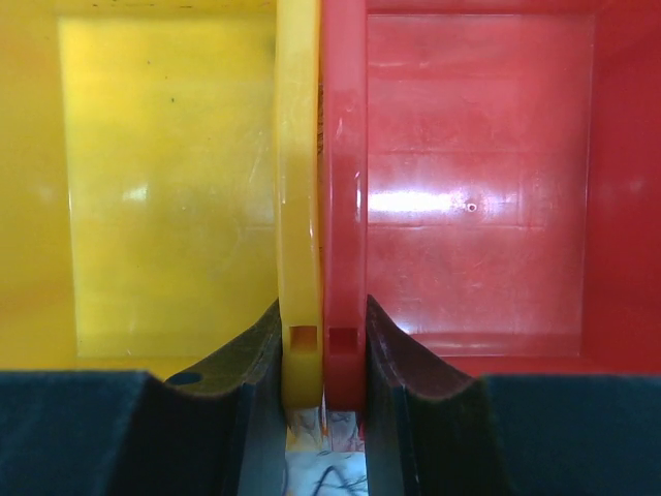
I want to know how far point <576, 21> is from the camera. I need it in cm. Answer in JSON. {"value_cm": 16.9}
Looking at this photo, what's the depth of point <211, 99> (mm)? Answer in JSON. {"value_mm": 169}
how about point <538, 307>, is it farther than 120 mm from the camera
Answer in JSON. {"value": true}
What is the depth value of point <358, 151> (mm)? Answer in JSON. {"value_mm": 100}
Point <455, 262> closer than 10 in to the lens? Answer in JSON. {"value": true}
